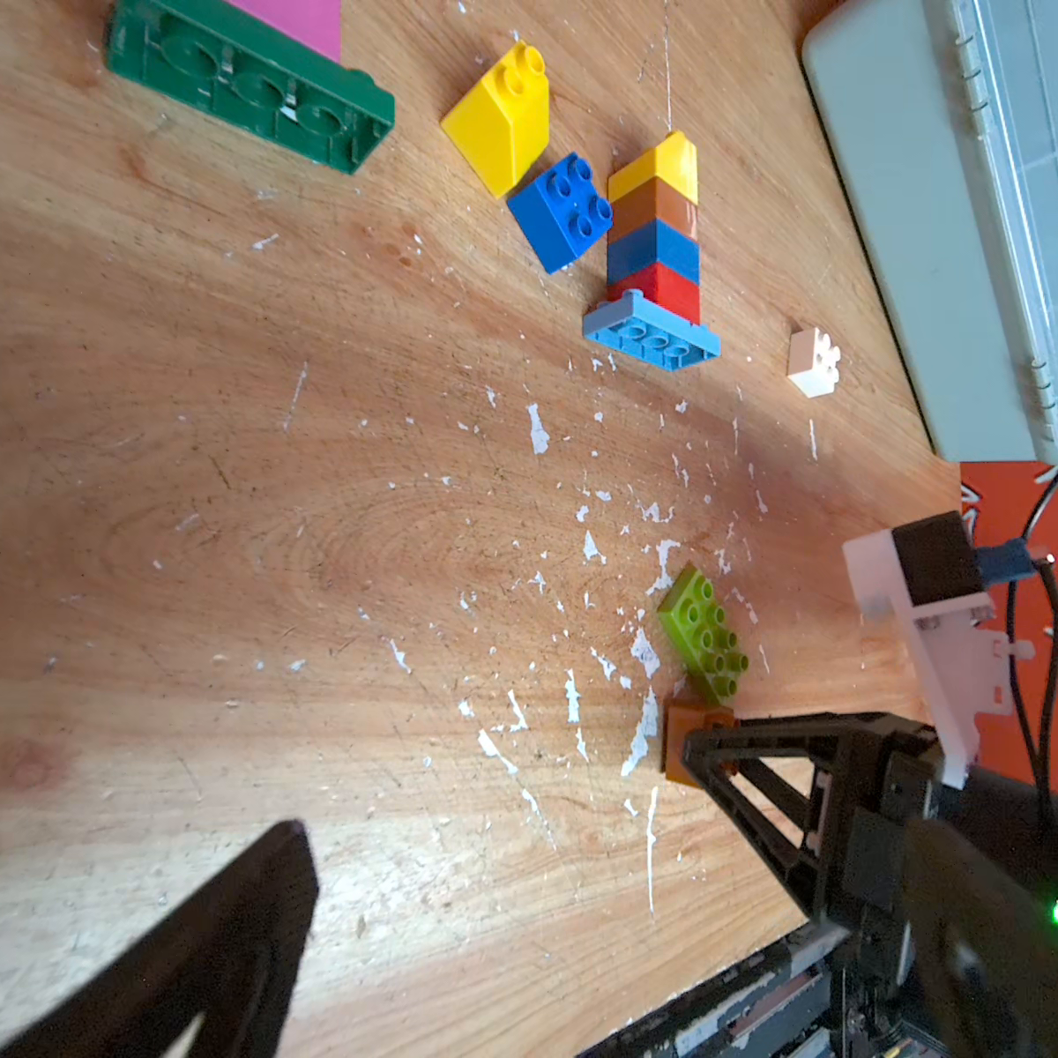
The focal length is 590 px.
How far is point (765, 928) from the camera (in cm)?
33.2
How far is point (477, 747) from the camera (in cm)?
21.3
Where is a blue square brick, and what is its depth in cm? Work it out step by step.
Pixel: (654, 244)
Edges: (607, 251), (698, 251)
Size in the image = 698 − 607 = 91 px
Physical size ≈ 4.2 cm
Depth = focal length × physical size / size in the image = 590 × 4.2 / 91 = 27.2 cm
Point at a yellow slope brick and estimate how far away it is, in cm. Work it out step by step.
Pixel: (495, 122)
Edges: (475, 85), (543, 149)
Size in the image = √((543 − 475)² + (149 − 85)²) = 93 px
Physical size ≈ 3.3 cm
Depth = focal length × physical size / size in the image = 590 × 3.3 / 93 = 20.9 cm
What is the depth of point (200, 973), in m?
0.07
